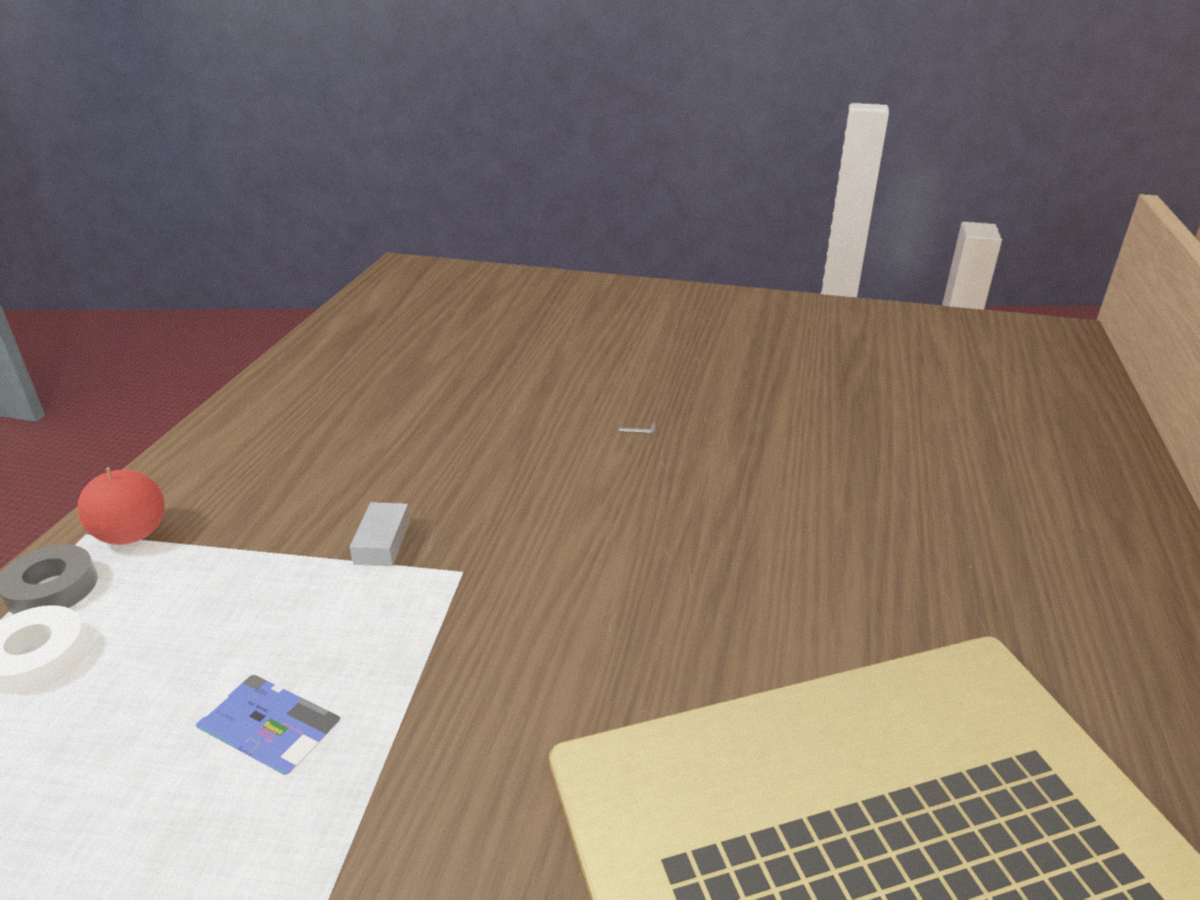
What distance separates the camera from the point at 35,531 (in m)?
2.006

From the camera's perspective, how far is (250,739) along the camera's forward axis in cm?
60.2

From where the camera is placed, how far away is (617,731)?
23.44 inches

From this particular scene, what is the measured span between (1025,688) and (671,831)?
28.2 cm

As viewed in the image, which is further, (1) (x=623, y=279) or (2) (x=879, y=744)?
(1) (x=623, y=279)

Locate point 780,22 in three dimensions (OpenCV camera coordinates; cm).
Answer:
(51.9, -122.9, 254.1)

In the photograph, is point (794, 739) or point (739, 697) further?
point (739, 697)

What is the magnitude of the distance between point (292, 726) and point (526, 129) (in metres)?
2.390

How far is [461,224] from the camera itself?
2857 millimetres

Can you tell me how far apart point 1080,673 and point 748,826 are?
0.297 m

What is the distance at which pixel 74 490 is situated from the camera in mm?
2137

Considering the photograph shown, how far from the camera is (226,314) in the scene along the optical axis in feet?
9.759

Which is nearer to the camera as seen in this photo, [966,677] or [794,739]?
[794,739]

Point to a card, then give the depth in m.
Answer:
[268, 723], 0.613 m

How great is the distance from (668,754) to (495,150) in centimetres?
245.3

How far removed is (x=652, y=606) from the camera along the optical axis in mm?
713

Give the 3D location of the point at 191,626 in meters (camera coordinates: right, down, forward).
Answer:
(-0.320, 0.138, 0.693)

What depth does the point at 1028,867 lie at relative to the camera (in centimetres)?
51.4

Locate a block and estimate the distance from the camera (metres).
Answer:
(380, 534), 0.757 metres
